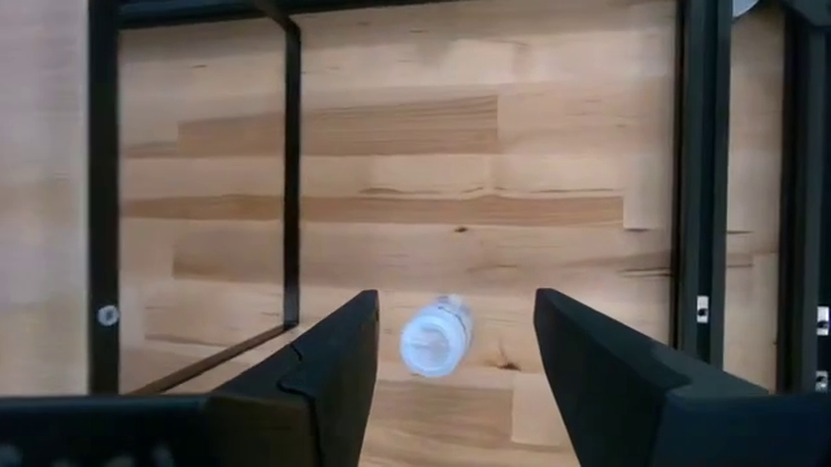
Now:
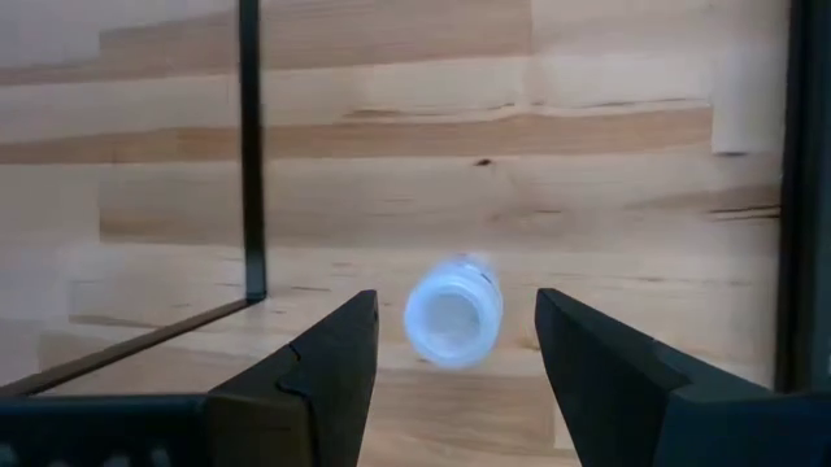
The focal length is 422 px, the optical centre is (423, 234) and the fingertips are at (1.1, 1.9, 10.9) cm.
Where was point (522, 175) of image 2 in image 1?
[489, 240]
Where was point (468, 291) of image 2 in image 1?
[448, 322]
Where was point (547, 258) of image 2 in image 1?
[506, 300]
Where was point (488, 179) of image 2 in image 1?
[464, 242]
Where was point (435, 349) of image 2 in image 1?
[423, 366]
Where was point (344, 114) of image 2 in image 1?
[360, 190]
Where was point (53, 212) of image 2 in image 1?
[138, 254]
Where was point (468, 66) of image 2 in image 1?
[450, 160]
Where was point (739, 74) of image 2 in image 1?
[641, 173]
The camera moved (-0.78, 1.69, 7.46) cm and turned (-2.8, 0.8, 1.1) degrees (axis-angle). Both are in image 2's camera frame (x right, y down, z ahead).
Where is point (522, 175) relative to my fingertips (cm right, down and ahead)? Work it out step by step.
Match in image 1: (489, 240)
Lens distortion: small
With the camera's turn undone = (489, 240) rotated by (2.8, -0.8, -1.1) degrees = (483, 218)
Disparity in y = 218 - 175 = 43 px
Pixels from centre = 218 - 234 = -16 px
Depth = (focal length * move down - pixels from centre * move ahead) / disparity = (422 * 1.69 - (-16) * 7.46) / 43 = (713.18 - (-119.36)) / 43 = 832.54 / 43 = 19.4 cm
Right of the camera = (x - centre x) * depth / focal length = (522 - 423) * 19.4 / 422 = 4.6 cm
Down from the camera = (y - centre y) * depth / focal length = (175 - 234) * 19.4 / 422 = -2.7 cm
From the fingertips = (right, down, depth) - fingertips = (4.6, -2.7, 19.4) - (1.1, 1.9, 10.9) = (3.5, -4.6, 8.5) cm
If I closed now, would that point be between the fingertips? no
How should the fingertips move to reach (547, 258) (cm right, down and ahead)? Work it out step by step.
Match in image 1: (506, 300)
Lens distortion: small
With the camera's turn undone = (506, 300) rotated by (2.8, -0.8, -1.1) degrees = (500, 277)
Disparity in x = 500 - 547 = -47 px
Pixels from centre = 500 - 423 = 77 px
Depth = (focal length * move right - pixels from centre * move ahead) / disparity = (422 * (-0.78) - 77 * 7.46) / (-47) = (-329.16 - 574.42) / (-47) = -903.58 / (-47) = 19.2 cm
Right of the camera = (x - centre x) * depth / focal length = (547 - 423) * 19.2 / 422 = 5.6 cm
Down from the camera = (y - centre y) * depth / focal length = (258 - 234) * 19.2 / 422 = 1.1 cm
From the fingertips = (right, down, depth) - fingertips = (5.6, 1.1, 19.2) - (1.1, 1.9, 10.9) = (4.5, -0.8, 8.3) cm
If I closed now, would that point be between the fingertips? no
